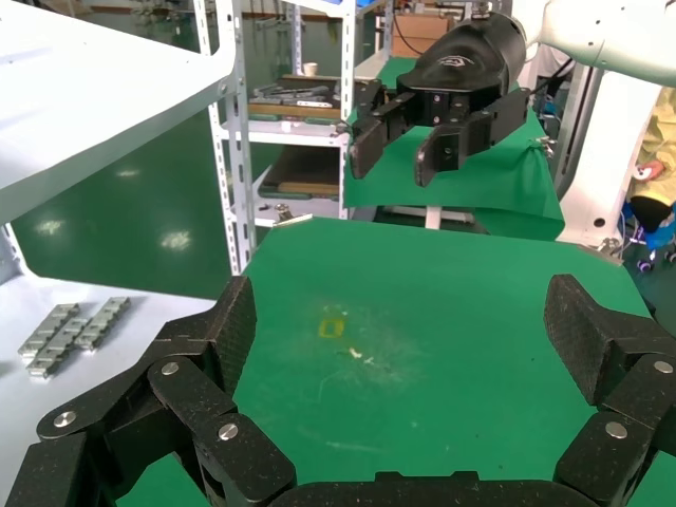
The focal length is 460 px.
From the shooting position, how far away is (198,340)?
121 mm

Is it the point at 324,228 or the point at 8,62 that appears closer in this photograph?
the point at 8,62

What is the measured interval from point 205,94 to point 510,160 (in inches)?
45.10

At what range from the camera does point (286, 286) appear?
67.3 centimetres

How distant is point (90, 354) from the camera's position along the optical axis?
714 mm

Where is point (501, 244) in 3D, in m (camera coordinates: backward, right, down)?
(-0.790, 0.287, -0.016)

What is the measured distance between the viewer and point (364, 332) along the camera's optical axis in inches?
23.49

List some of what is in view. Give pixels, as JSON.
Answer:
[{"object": "cloth", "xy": [413, 142]}]

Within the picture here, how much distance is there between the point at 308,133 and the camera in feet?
5.33

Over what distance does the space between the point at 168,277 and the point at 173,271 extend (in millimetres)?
46

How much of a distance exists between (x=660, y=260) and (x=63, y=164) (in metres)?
2.89

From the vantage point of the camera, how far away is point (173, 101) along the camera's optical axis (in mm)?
487

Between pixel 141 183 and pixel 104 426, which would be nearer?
pixel 104 426

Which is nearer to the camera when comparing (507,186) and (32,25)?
(32,25)

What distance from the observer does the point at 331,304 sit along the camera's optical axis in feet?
2.10

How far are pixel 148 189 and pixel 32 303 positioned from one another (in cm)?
209.8

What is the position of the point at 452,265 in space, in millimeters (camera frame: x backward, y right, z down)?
(-732, 186, 20)

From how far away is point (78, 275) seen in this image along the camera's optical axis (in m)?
2.09
